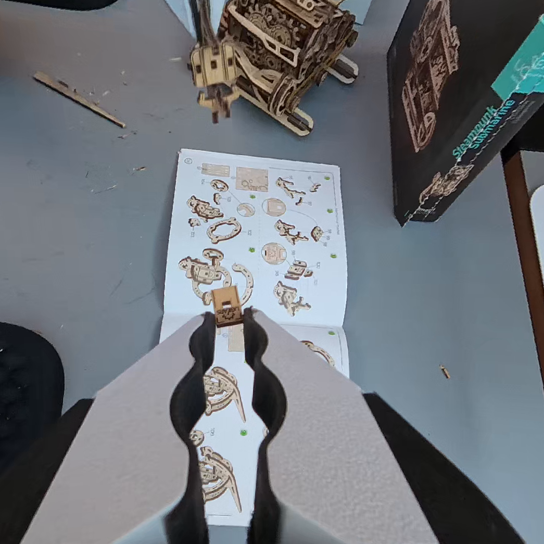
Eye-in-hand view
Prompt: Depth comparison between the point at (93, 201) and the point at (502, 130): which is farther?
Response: The point at (93, 201).

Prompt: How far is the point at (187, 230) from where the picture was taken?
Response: Approximately 33.9 cm.

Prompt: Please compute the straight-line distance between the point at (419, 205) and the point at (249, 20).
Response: Approximately 20.5 cm.

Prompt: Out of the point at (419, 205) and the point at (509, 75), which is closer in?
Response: The point at (509, 75).

